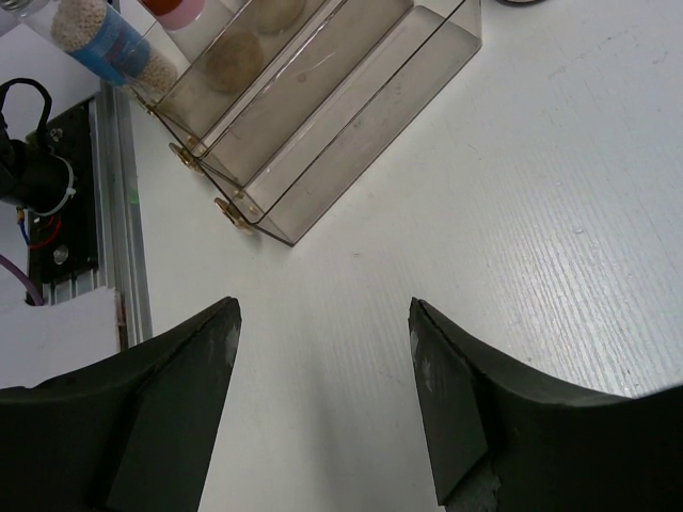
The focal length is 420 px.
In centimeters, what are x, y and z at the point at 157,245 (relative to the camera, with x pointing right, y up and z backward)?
(-17.7, 1.6, -40.0)

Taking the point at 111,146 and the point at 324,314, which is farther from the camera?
the point at 111,146

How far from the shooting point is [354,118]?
0.28 metres

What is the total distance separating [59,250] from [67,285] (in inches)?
1.56

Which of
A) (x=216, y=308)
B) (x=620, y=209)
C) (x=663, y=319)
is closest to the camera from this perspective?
(x=216, y=308)

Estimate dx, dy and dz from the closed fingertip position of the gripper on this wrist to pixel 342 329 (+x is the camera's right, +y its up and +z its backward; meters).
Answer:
(0.007, -0.034, -0.165)

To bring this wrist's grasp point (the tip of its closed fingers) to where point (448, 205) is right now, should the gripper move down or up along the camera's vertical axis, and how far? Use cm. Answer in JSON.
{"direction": "up", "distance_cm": 5.8}

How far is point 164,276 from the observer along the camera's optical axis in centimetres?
38.7

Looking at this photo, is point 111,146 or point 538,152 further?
point 111,146

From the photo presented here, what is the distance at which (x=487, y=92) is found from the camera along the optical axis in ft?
1.04

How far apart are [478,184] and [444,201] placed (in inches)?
1.06

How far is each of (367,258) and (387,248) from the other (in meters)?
0.02

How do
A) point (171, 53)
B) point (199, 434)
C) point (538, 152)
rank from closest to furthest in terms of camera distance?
point (199, 434) → point (538, 152) → point (171, 53)

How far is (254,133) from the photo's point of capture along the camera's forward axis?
1.122ft

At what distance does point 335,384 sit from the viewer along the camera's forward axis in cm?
30.6

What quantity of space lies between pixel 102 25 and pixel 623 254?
447mm

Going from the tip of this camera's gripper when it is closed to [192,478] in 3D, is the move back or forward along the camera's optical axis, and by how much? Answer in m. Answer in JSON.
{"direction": "back", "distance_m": 0.043}

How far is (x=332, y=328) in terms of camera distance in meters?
0.32

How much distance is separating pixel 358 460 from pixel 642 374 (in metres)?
0.19

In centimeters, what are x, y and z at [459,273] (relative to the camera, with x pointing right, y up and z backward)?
(8.2, -0.8, -29.3)

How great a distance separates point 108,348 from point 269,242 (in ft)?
0.61

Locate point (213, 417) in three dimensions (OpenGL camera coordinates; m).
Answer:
(-0.038, -0.046, -0.123)

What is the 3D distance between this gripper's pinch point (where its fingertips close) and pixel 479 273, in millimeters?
172

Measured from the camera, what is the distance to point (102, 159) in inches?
17.93

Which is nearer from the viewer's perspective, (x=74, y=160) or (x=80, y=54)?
(x=80, y=54)

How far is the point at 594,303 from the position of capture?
0.850ft

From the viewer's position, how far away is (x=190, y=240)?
38.6cm
